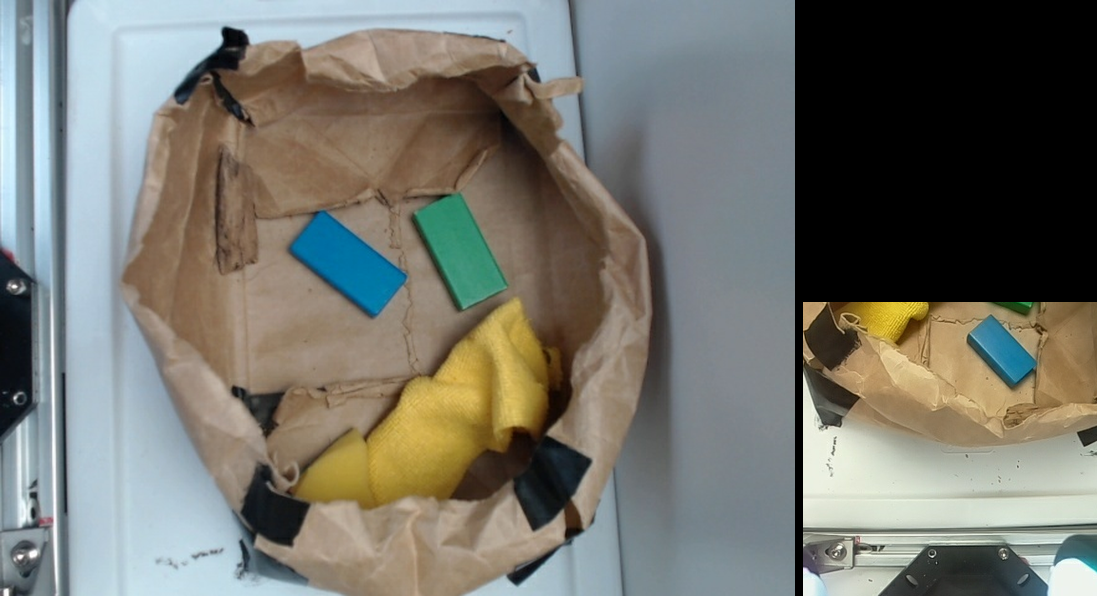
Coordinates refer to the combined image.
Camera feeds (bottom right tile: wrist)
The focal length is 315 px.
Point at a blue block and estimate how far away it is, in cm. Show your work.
Pixel: (1003, 349)
Edges: (977, 326), (1025, 377)
Size in pixels = √((1025 − 977)² + (377 − 326)²) = 70 px
Actual size ≈ 6.2 cm
Depth = focal length × actual size ÷ size in pixels = 315 × 6.2 ÷ 70 = 27.9 cm
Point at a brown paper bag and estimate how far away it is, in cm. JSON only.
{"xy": [950, 403], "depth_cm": 15.4}
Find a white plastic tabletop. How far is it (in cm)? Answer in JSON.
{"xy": [970, 479], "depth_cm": 27.8}
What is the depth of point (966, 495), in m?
0.277
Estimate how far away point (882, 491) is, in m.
0.278
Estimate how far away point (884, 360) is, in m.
0.162
